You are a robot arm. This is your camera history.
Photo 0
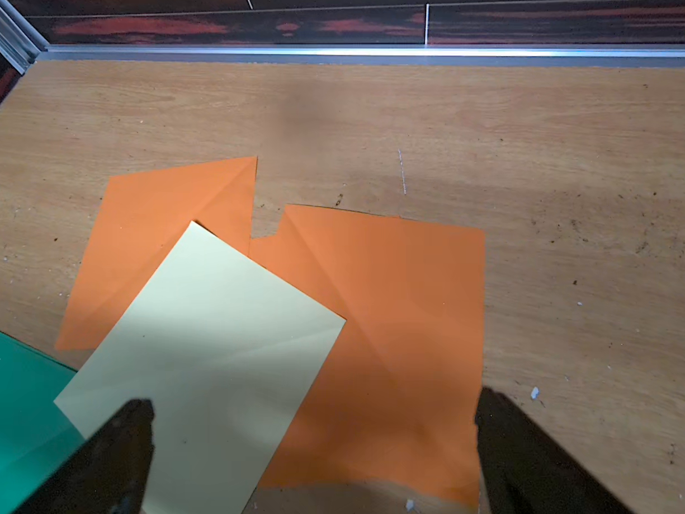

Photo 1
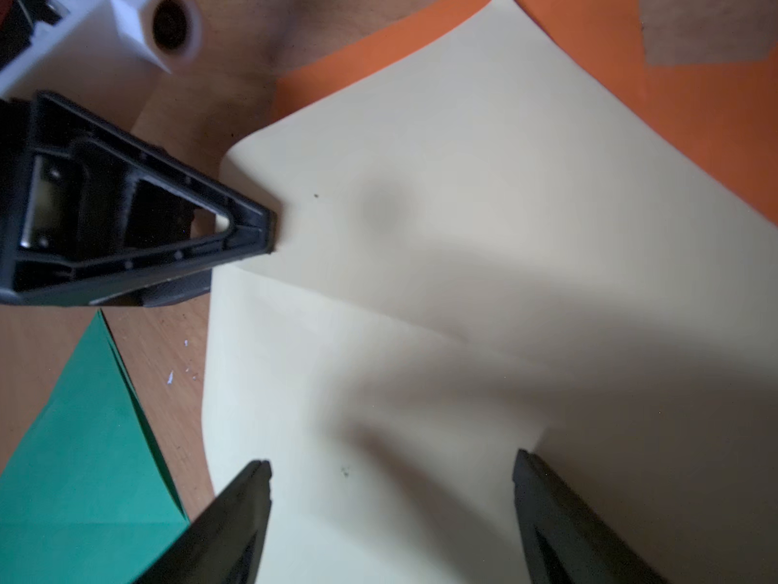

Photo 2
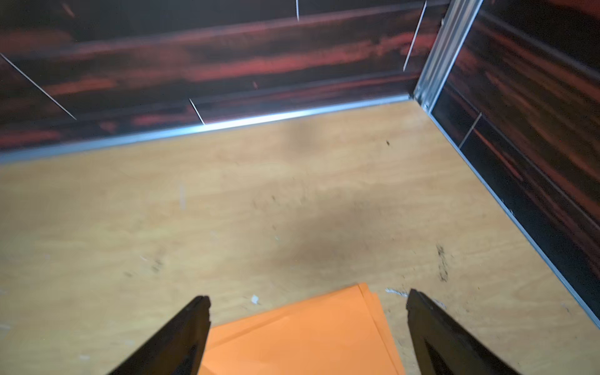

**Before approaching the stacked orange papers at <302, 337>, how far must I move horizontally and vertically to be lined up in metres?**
Left 0.003 metres, down 0.148 metres.

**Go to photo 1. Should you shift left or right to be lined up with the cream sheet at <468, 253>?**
Right.

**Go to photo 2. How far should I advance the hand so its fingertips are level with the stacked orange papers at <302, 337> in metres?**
0.070 metres.

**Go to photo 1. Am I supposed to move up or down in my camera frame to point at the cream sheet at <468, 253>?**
Up.

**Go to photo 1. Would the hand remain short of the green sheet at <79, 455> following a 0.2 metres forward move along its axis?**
No.

